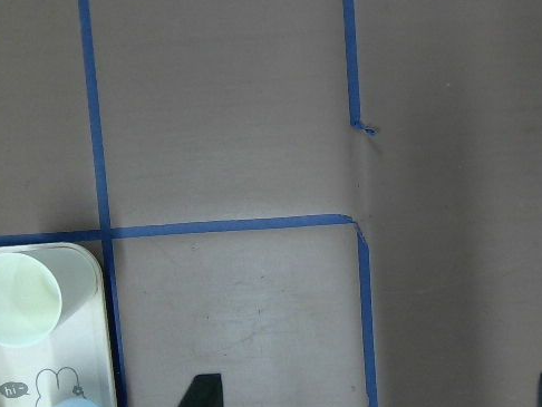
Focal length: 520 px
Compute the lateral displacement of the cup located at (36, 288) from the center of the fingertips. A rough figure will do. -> Left 0.31 meters
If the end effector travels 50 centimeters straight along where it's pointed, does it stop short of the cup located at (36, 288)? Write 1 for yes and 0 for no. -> 0
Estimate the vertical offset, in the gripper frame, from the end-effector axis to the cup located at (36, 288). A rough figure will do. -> Down 0.06 meters
